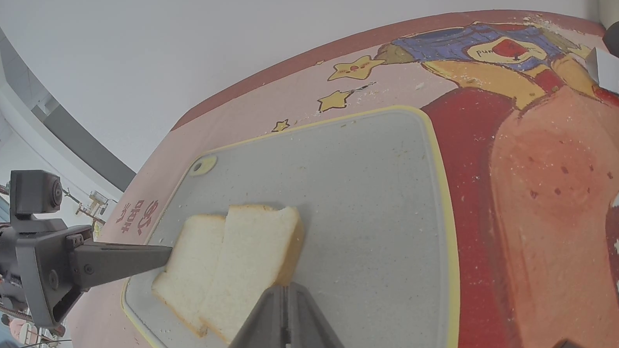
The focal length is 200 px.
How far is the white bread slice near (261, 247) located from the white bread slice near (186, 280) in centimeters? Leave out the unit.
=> 5.9
